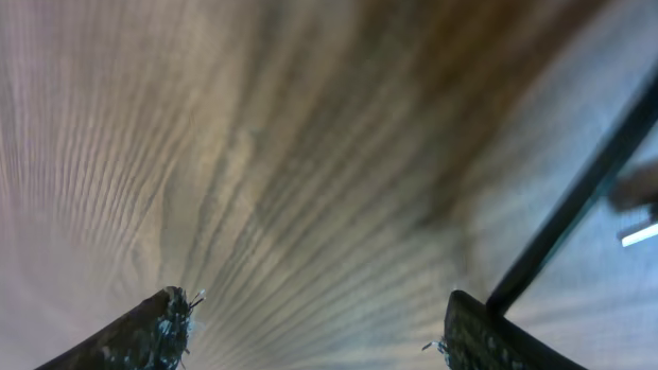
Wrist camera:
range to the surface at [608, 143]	8 cm
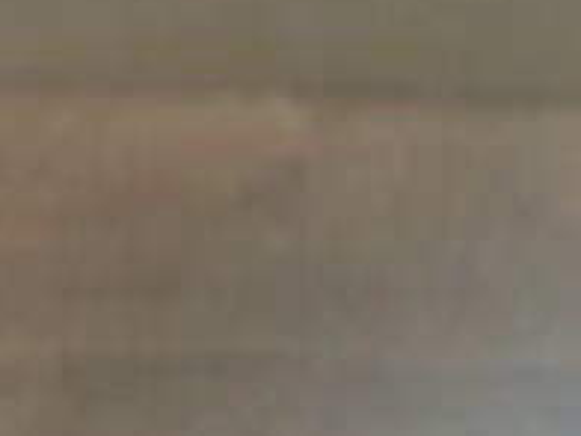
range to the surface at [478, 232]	47 cm
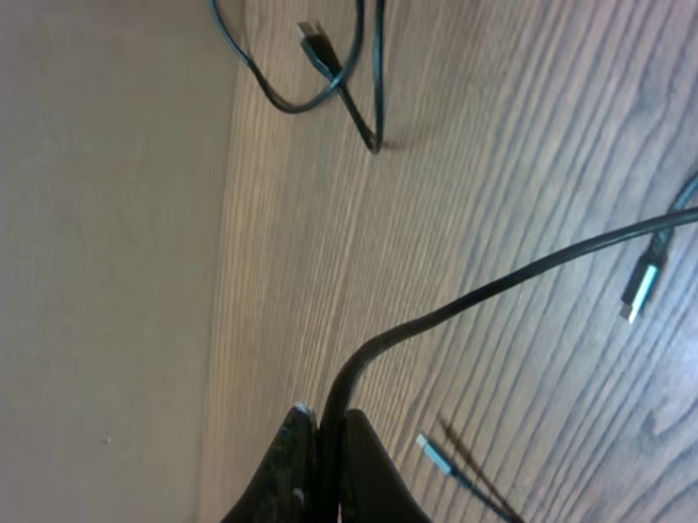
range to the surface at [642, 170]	21 cm
